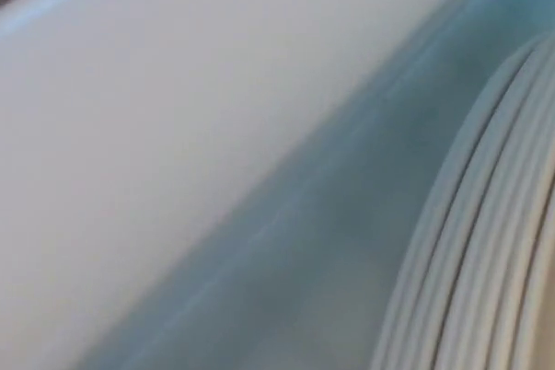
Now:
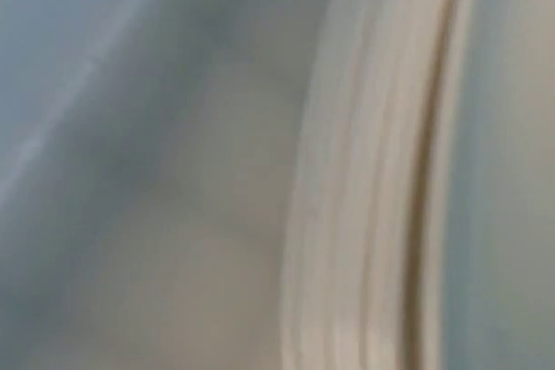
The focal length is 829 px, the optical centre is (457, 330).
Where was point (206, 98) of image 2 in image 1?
out of view
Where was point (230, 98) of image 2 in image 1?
out of view
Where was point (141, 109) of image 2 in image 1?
out of view
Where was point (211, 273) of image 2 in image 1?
out of view
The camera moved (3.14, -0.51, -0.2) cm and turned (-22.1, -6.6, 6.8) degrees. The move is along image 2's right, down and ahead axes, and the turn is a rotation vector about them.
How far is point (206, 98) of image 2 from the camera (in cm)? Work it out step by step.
Match in image 1: out of view, so can't triangulate
Depth by eye ≈ 21.2 cm
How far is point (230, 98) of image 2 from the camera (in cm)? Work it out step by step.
Match in image 1: out of view, so can't triangulate
Depth by eye ≈ 21.5 cm
